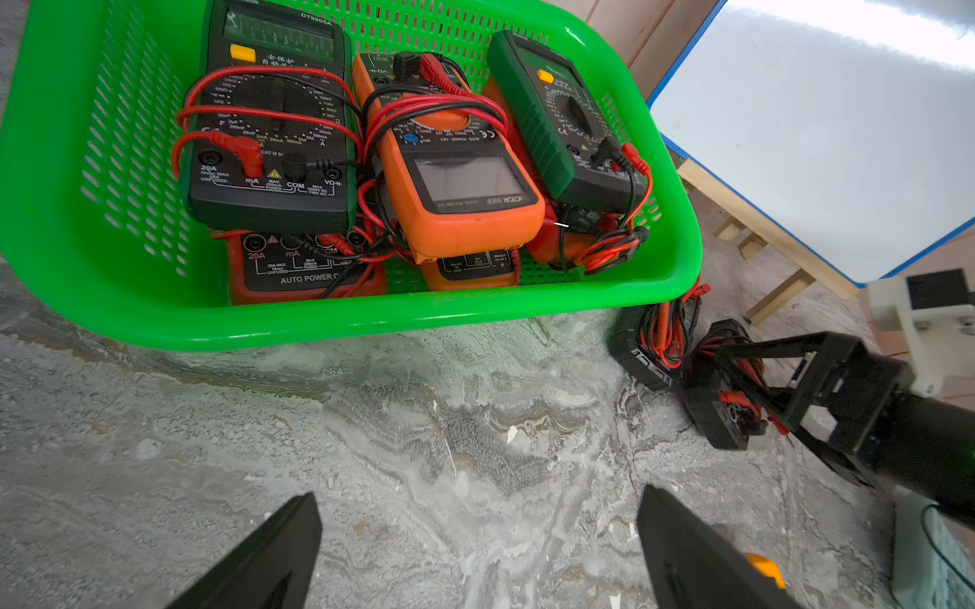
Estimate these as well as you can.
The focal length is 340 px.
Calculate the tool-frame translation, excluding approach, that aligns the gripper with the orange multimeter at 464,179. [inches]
Go 0.3 in left and 2.5 in up.
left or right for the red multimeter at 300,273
Left, no doubt.
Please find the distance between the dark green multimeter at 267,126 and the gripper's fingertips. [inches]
About 8.1 in.
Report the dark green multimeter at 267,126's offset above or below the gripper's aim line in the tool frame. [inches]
It's 3.5 in up.
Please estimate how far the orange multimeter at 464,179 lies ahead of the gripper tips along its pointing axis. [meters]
That'd be 0.136 m.
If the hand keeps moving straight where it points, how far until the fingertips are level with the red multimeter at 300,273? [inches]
That'd be 5.0 in.
